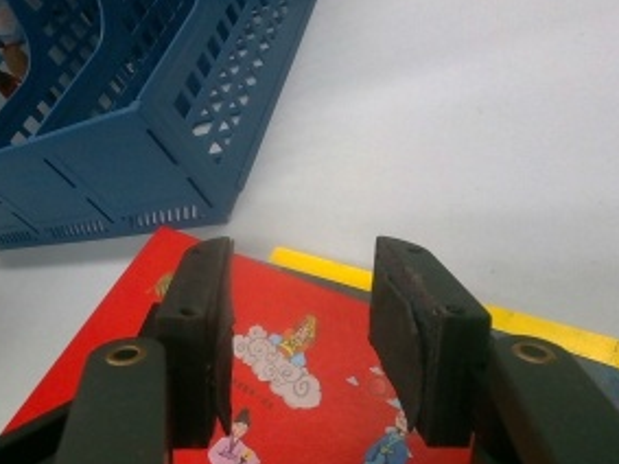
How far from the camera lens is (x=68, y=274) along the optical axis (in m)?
0.32

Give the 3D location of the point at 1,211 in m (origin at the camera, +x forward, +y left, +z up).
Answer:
(0.323, 0.224, 0.015)

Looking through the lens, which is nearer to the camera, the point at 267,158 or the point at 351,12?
the point at 267,158

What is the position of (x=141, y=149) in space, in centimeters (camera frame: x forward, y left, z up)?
(24.1, 8.8, 4.3)

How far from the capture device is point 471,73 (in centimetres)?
27.6

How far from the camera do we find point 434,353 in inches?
2.94

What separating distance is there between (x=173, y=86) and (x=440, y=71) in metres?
0.15

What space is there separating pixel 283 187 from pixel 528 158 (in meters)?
0.13

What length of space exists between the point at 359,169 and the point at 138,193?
0.422 ft

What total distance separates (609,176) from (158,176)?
210mm

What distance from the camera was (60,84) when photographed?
0.36 meters

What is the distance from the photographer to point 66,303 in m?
0.30

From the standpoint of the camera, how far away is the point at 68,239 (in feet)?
1.10

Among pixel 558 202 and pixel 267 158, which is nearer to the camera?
pixel 558 202

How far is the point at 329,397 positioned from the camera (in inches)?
5.51

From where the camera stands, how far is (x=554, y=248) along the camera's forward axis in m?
0.19

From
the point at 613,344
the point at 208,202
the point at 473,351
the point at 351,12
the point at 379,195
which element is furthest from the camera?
the point at 351,12

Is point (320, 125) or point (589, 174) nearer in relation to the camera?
point (589, 174)

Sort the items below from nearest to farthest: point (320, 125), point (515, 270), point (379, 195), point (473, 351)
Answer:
point (473, 351) < point (515, 270) < point (379, 195) < point (320, 125)

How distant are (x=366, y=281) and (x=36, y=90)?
0.991 ft

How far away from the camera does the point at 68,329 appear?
0.28 metres

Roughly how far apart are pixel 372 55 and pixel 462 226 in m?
0.16

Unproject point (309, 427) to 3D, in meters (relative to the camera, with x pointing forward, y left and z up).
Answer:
(0.136, 0.000, -0.056)
